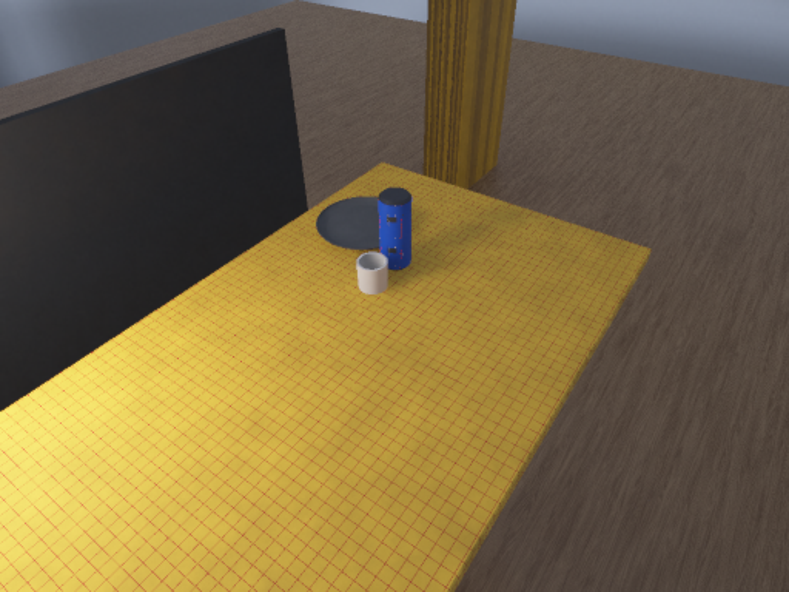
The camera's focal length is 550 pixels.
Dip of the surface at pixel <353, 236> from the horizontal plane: 0 deg
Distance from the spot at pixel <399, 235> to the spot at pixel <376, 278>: 0.08 m
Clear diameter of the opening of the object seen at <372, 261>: 0.04 m
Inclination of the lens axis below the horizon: 41 deg
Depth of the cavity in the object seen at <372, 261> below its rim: 0.05 m
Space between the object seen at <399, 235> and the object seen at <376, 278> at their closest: 0.02 m
